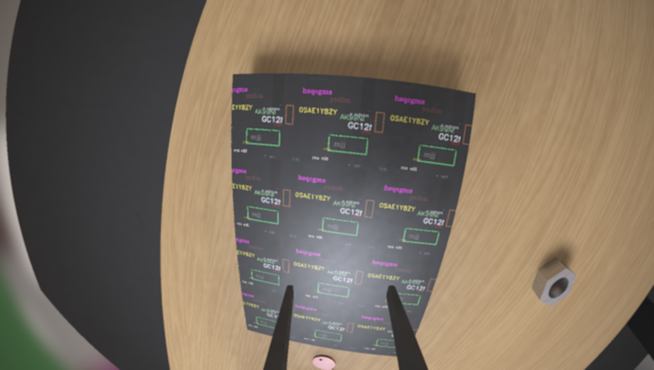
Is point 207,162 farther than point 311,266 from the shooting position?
Yes

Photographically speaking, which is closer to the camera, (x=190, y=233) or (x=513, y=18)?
(x=513, y=18)

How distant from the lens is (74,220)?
169.1 centimetres

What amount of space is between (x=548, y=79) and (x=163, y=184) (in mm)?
1616

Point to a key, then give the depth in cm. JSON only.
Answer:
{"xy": [324, 361], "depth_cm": 26.3}

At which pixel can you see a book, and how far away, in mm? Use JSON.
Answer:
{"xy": [343, 200], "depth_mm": 174}

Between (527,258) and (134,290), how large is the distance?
2489mm

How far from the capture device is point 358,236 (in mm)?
179

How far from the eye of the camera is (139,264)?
160.2 centimetres

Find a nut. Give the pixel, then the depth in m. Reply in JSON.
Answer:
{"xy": [549, 277], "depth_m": 0.173}

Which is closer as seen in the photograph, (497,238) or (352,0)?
(352,0)

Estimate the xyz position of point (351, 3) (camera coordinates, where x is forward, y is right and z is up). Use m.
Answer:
(0.161, 0.017, 0.128)

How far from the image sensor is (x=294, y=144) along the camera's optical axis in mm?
168

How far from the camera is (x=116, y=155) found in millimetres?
1356

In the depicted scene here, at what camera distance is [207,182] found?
222 mm

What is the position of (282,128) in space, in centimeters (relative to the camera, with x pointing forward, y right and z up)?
(16.7, -2.8, 3.6)

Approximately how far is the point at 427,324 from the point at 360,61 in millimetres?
239

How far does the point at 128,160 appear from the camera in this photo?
4.411 ft

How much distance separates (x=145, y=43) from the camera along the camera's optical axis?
111.0 cm

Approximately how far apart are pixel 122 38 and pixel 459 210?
1.843 meters
